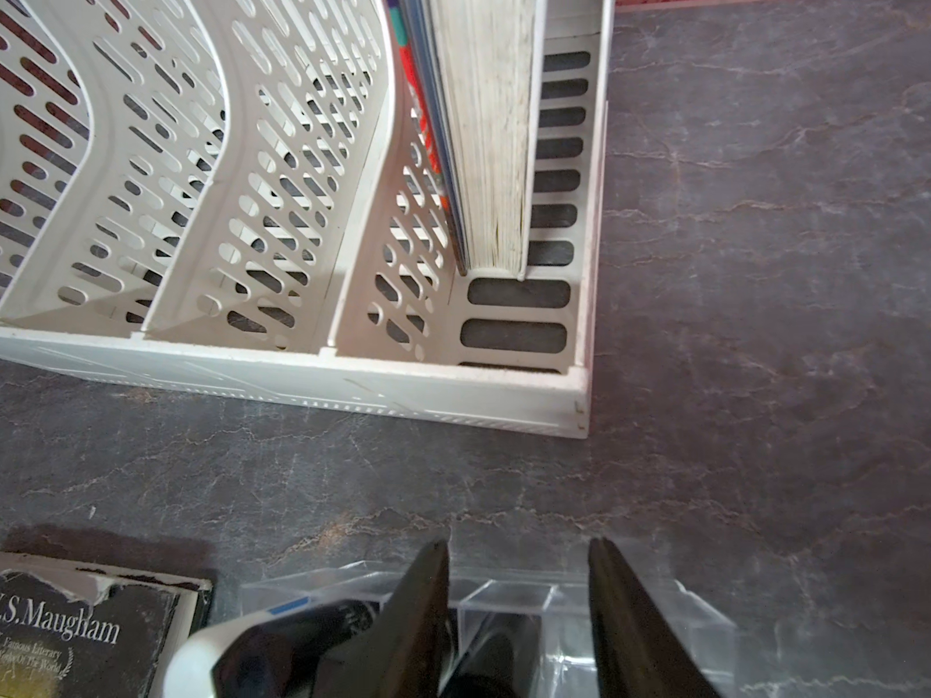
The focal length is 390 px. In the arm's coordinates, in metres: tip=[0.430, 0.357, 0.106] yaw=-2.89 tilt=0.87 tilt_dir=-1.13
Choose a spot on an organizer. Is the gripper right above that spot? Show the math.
Organizer: at (206, 236)
Where the gripper would land: (555, 541)
Gap right in the image ≈ -0.134 m
Gap up in the image ≈ 0.110 m
Image right, in the arm's axes = (cos(yaw), sin(yaw)) = (cos(-2.89), sin(-2.89)) = (-0.969, -0.249)
Image up, in the arm's axes = (-sin(yaw), cos(yaw)) = (0.249, -0.969)
Move = gap right × image right + gap up × image up = -0.134 × (-0.969, -0.249) + 0.110 × (0.249, -0.969) = (0.157, -0.073) m
Goal = tip + move = (0.430, 0.357) + (0.157, -0.073) = (0.587, 0.284) m
Length of the move = √(0.157² + (-0.073)²) = 0.173 m
Lined up (within 0.02 m)? 0.173 ≥ 0.02, so no
